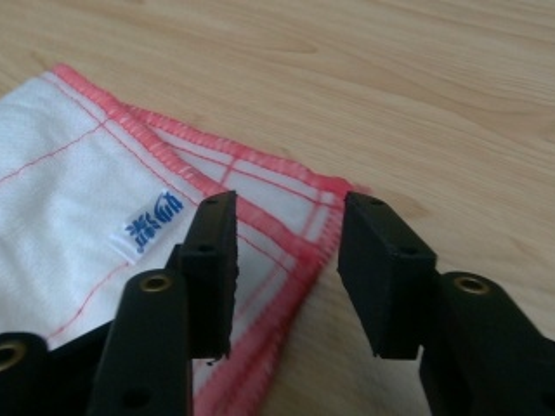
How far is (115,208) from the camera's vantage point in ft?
0.415

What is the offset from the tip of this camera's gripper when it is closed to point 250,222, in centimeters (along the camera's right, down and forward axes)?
(-1.0, -0.4, 1.5)

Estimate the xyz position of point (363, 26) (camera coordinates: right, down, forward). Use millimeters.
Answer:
(41, -88, 184)

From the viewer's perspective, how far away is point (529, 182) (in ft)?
0.461

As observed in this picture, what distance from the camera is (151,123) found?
15.1 cm

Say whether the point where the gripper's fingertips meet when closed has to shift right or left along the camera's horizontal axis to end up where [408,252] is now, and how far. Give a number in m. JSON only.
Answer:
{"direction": "right", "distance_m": 0.024}

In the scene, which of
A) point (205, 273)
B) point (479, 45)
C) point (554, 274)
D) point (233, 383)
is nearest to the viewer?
point (205, 273)

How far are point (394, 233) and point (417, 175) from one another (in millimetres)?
70

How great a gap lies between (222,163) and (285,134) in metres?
0.028

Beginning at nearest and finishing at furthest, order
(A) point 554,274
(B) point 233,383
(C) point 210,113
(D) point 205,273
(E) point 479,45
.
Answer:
(D) point 205,273, (B) point 233,383, (A) point 554,274, (C) point 210,113, (E) point 479,45

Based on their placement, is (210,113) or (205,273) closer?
(205,273)

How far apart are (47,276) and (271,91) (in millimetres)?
111

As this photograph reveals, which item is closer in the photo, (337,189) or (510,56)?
(337,189)

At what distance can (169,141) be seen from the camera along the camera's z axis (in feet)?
0.479

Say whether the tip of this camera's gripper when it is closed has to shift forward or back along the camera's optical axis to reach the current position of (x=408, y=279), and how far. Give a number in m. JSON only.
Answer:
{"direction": "back", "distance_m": 0.040}

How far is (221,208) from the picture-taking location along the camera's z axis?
8.6cm

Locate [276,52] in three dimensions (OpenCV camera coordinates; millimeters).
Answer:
(-1, -72, 174)

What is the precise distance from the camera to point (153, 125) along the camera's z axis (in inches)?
5.91

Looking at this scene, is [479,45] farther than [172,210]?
Yes

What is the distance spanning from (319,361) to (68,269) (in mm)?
83

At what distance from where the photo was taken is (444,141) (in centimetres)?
14.9

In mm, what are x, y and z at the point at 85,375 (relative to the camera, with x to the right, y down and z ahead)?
(-32, 28, 60)

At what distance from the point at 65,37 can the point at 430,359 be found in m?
0.206

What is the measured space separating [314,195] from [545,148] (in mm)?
91

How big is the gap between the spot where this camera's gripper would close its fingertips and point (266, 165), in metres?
0.037

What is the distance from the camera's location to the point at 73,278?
0.375ft

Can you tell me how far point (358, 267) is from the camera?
8.8cm
